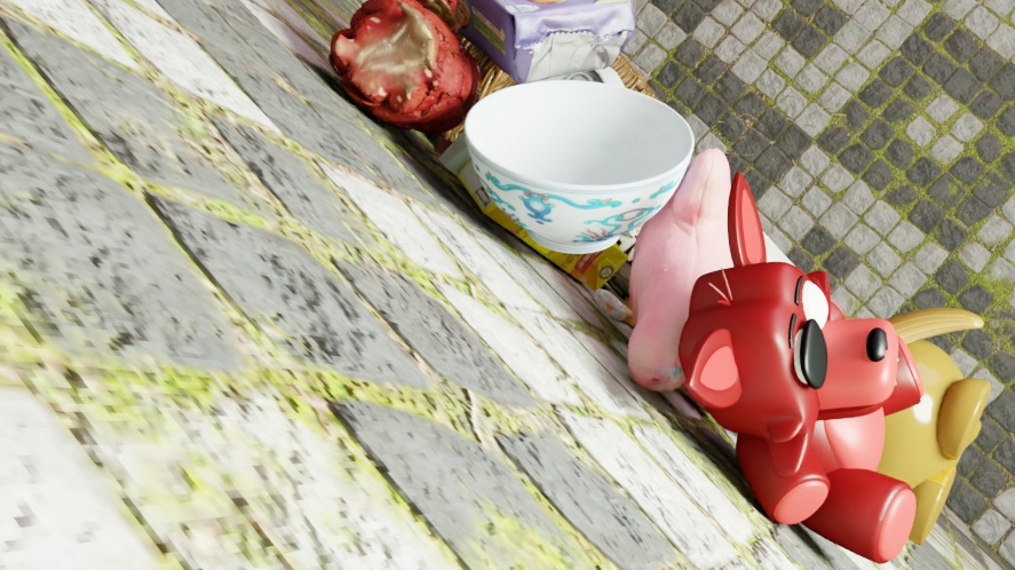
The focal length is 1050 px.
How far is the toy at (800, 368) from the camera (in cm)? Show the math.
Edges: (737, 174), (884, 562)
True size ≈ 24.0 cm
Size in the image = √((884 - 737)² + (562 - 174)²) = 415 px
Depth = focal length × true size / size in the image = 1050 × 24.0 / 415 = 60.7 cm
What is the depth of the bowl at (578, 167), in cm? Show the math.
Edges: (466, 149), (694, 149)
True size ≈ 14.8 cm
Size in the image = 694 - 466 = 228 px
Depth = focal length × true size / size in the image = 1050 × 14.8 / 228 = 68.2 cm
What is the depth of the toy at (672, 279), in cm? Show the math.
Edges: (724, 154), (632, 379)
True size ≈ 16.4 cm
Size in the image = √((724 - 632)² + (379 - 154)²) = 243 px
Depth = focal length × true size / size in the image = 1050 × 16.4 / 243 = 70.9 cm
